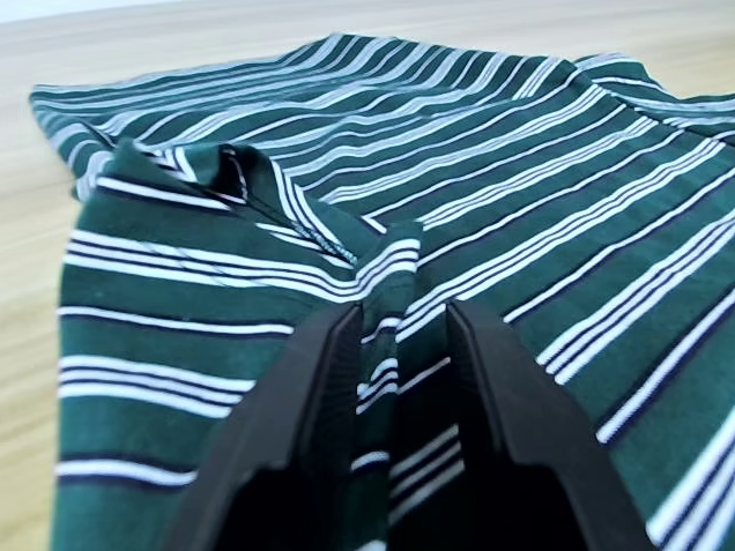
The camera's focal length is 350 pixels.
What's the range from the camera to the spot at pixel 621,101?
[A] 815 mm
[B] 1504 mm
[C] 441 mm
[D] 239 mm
D
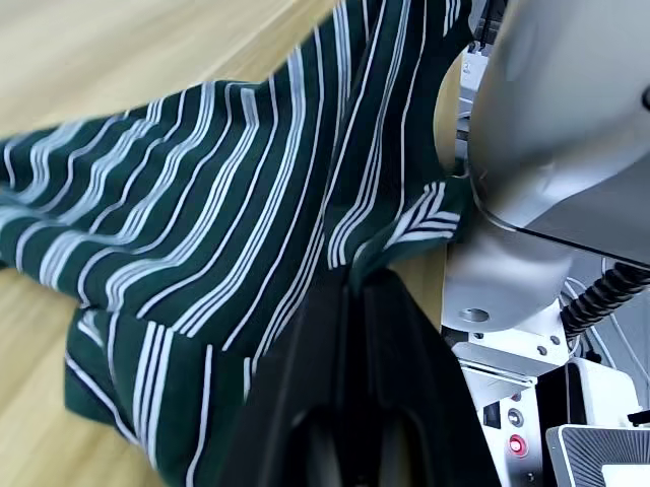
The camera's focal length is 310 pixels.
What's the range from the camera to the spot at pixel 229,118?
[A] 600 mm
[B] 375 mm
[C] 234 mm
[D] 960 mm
C
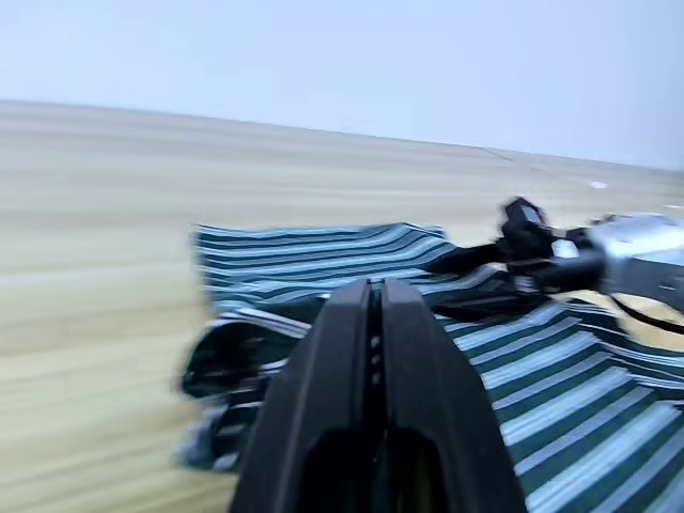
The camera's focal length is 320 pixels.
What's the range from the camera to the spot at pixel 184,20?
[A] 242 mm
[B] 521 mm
B
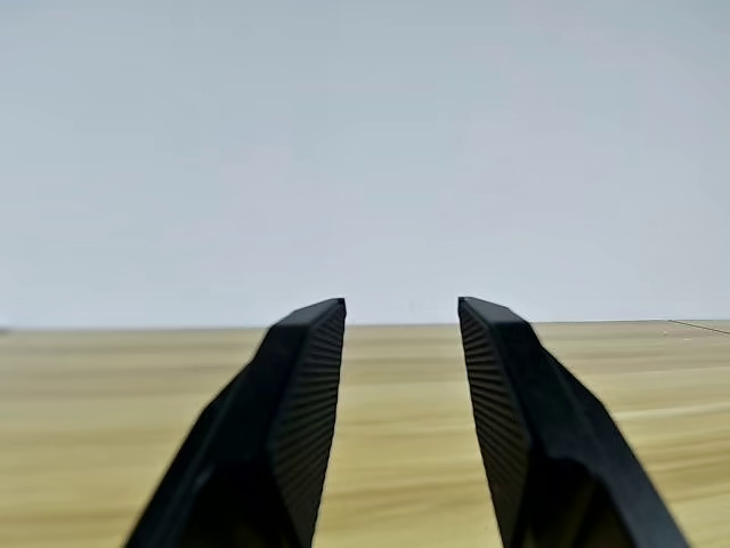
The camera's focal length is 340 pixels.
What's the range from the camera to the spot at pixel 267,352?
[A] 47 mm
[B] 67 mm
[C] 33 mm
B
